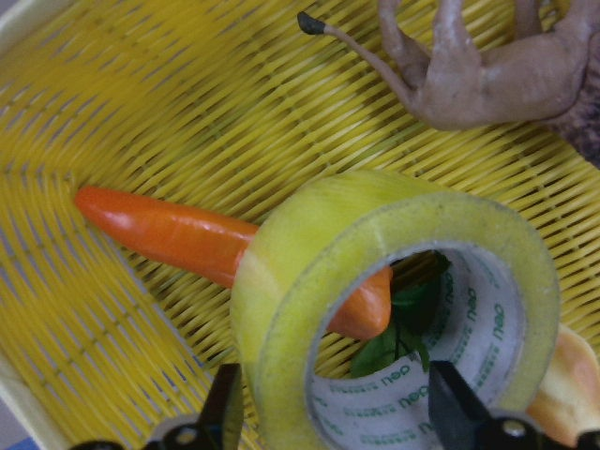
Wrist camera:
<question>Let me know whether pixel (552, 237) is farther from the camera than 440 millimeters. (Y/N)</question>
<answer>N</answer>
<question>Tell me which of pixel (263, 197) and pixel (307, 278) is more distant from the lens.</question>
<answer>pixel (263, 197)</answer>
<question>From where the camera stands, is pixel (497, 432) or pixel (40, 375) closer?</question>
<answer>pixel (497, 432)</answer>
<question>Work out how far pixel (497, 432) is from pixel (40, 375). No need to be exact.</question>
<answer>approx. 160 millimeters</answer>
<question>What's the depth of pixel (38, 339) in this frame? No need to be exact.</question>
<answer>approx. 169 millimeters</answer>
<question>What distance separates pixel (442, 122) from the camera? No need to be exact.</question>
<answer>approx. 165 millimeters</answer>
